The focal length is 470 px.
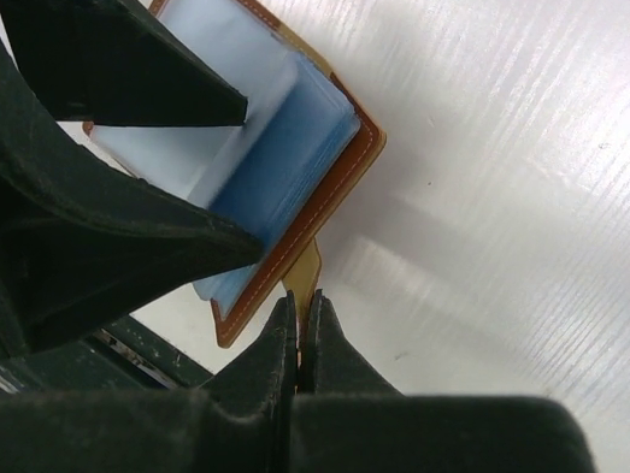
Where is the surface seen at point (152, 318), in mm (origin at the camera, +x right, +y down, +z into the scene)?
(-89, 45, 261)

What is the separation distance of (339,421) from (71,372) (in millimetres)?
310

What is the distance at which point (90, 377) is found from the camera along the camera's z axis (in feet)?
0.944

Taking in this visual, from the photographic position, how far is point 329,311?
0.130m

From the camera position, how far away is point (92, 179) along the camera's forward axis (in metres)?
0.099

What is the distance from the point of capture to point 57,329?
0.444 feet

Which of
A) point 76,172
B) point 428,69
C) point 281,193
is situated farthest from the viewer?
point 428,69

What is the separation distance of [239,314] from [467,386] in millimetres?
108

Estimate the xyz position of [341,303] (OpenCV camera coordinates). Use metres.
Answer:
(0.012, 0.032, 0.220)

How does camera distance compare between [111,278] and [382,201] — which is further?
[382,201]

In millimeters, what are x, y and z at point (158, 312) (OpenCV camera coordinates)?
(-85, 41, 259)

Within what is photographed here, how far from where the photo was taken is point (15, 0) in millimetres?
136

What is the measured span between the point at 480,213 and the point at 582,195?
3.8 cm

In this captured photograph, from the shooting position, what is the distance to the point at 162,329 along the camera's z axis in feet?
0.853

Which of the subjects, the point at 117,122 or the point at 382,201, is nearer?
the point at 117,122

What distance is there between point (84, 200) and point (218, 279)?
9.0 centimetres

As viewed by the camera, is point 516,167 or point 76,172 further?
point 516,167

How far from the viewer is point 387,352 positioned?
0.712 feet

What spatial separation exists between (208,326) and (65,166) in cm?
17.0

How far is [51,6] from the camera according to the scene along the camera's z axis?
0.459 feet

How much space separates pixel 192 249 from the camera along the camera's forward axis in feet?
0.472

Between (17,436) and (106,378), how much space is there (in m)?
0.282

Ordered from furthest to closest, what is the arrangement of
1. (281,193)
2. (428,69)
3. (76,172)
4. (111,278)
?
1. (428,69)
2. (281,193)
3. (111,278)
4. (76,172)
